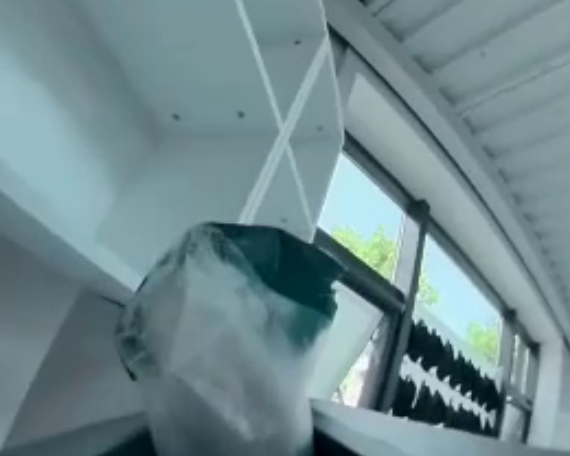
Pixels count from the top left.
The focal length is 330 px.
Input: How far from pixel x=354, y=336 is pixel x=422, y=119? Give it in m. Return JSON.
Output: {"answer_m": 1.14}
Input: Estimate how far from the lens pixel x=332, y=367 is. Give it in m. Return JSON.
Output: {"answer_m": 1.55}
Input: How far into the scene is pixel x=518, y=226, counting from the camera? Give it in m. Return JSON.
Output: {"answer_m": 1.92}
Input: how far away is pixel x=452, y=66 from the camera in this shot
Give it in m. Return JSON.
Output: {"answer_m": 1.51}
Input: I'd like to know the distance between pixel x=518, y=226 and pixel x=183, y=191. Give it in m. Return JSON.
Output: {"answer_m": 2.18}
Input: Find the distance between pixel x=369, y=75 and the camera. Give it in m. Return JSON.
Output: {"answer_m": 1.46}
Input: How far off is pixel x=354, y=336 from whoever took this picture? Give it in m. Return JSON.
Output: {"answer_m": 1.63}
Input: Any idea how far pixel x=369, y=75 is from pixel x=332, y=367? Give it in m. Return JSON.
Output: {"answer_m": 1.39}
